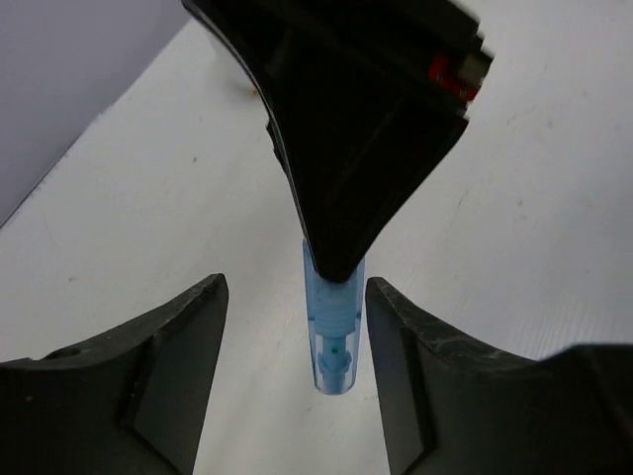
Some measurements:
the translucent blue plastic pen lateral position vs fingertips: right 0.7 in
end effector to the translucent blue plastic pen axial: 0.2 in
